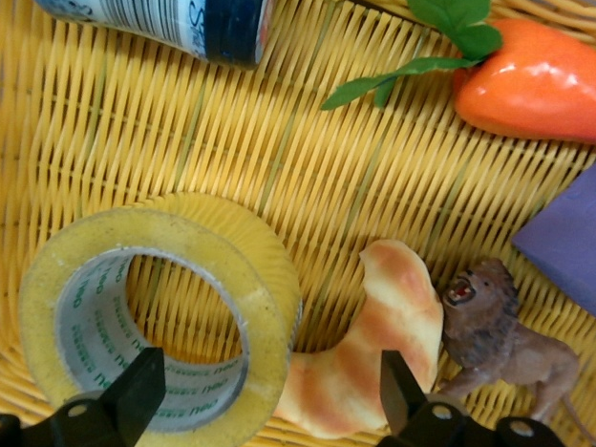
sensor-to-croissant-shaped toy distance - 178 mm
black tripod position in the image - Not in view
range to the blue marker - Not in view
